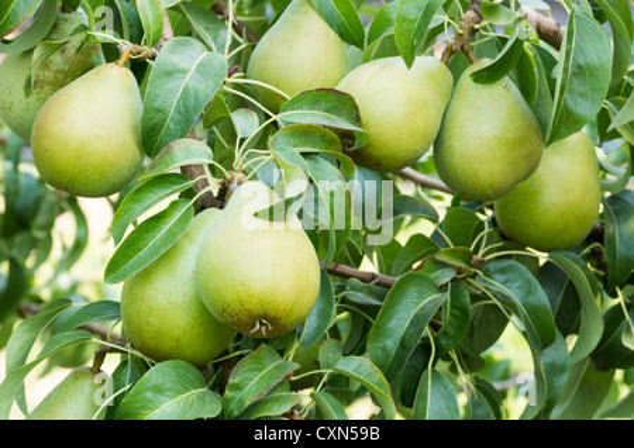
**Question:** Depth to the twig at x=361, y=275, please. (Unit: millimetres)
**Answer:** 897

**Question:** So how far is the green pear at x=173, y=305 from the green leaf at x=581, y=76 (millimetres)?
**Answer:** 267

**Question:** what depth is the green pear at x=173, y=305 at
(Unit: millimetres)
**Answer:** 729

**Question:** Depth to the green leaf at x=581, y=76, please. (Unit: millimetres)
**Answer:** 766

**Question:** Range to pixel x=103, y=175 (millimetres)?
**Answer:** 757

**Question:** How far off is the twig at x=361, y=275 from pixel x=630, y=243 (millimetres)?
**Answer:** 200

